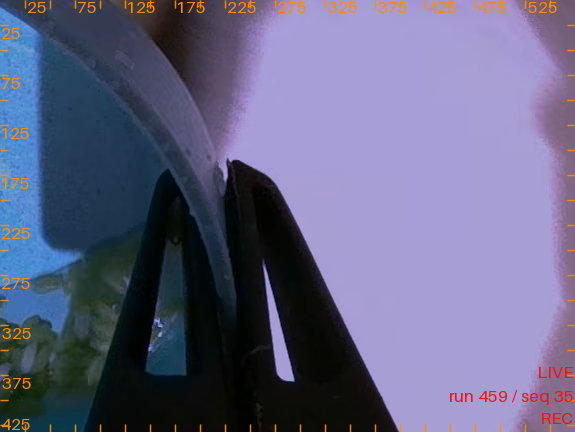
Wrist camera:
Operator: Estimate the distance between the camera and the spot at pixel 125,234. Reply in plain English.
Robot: The distance between the lens and the spot at pixel 125,234 is 16.5 cm.
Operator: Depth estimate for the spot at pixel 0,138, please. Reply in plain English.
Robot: The camera is separated from the spot at pixel 0,138 by 15.3 cm.
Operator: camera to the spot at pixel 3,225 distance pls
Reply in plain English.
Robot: Seen from the camera, the spot at pixel 3,225 lies at a depth of 16.5 cm.
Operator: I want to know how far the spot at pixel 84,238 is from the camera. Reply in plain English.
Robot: The spot at pixel 84,238 lies at roughly 16.7 cm from the camera.
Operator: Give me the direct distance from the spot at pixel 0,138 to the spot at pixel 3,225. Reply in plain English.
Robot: The vector from the spot at pixel 0,138 to the spot at pixel 3,225 has a length of 2.6 cm.
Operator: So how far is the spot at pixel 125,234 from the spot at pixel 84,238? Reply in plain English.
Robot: The spot at pixel 125,234 and the spot at pixel 84,238 sit about 1.2 cm from each other.
